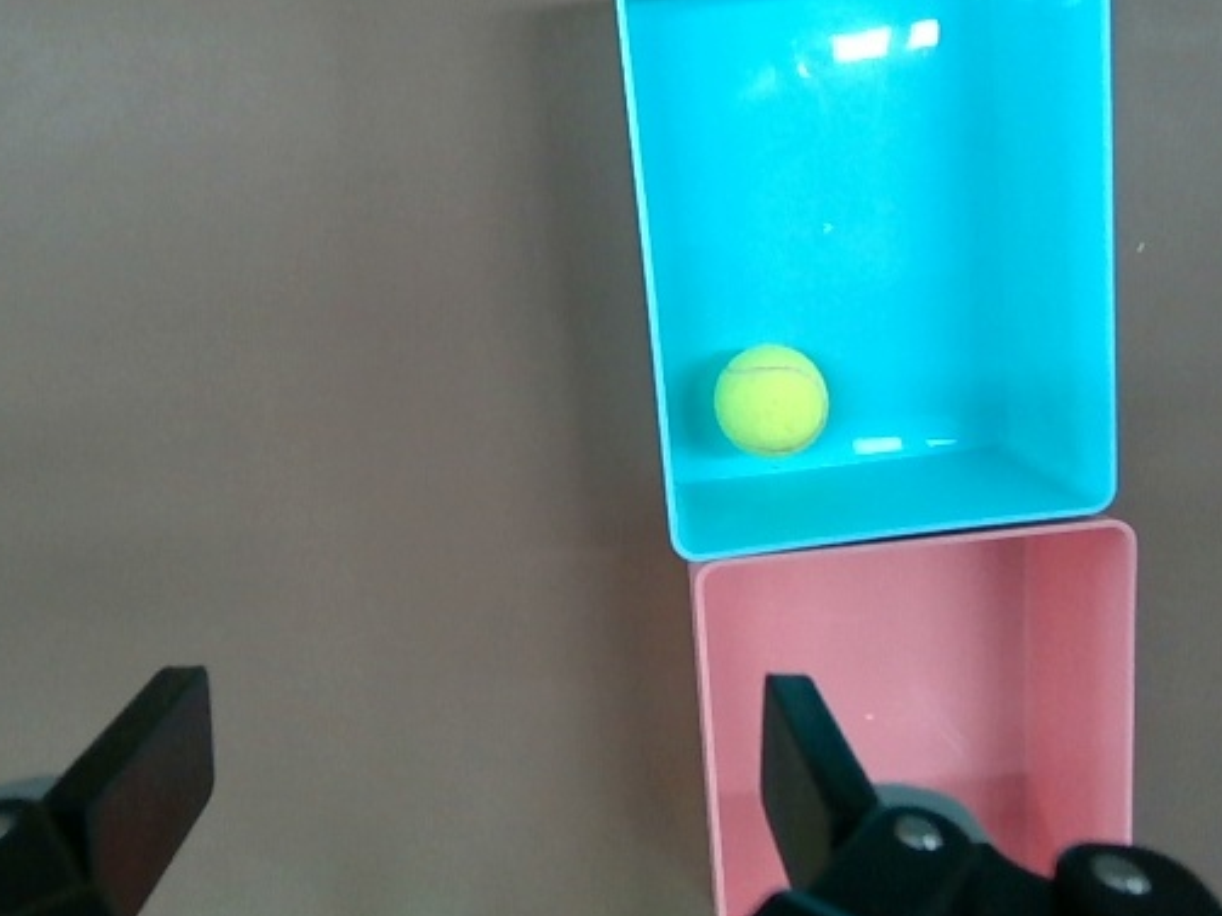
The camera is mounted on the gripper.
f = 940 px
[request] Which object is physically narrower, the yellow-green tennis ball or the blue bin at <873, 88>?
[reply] the yellow-green tennis ball
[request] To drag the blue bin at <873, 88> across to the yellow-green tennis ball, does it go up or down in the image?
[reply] down
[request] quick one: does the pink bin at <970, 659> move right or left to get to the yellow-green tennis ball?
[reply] left
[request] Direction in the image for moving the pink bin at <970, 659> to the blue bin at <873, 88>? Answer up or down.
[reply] up
